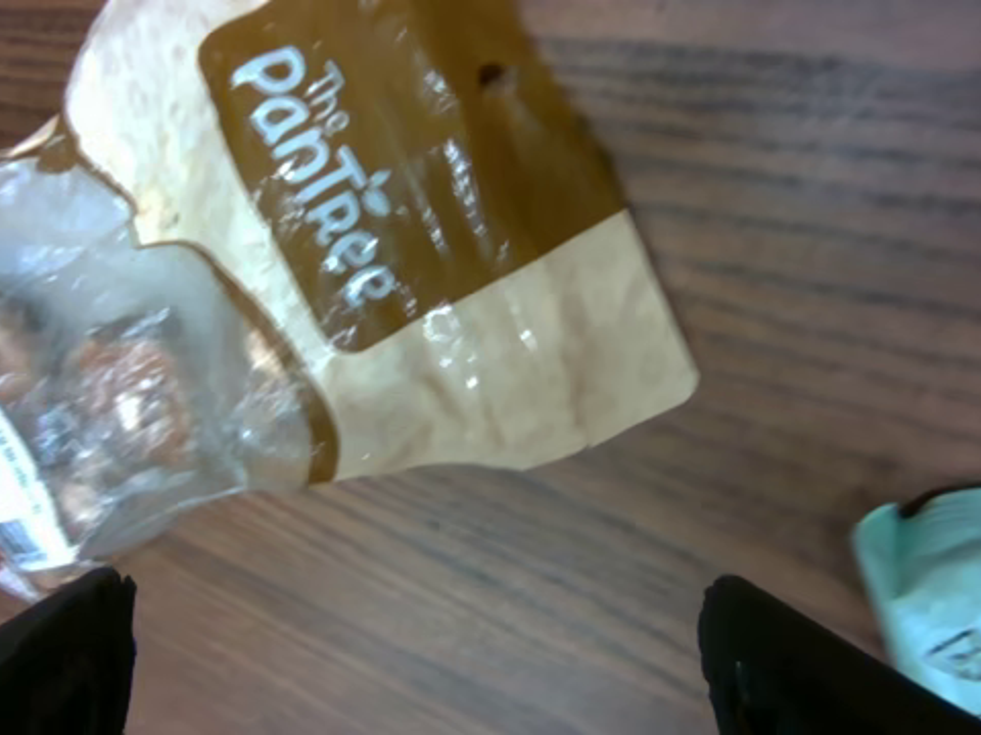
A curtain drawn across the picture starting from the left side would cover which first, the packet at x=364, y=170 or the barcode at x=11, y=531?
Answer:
The barcode
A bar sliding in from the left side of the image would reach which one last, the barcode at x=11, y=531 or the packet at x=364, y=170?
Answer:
The packet
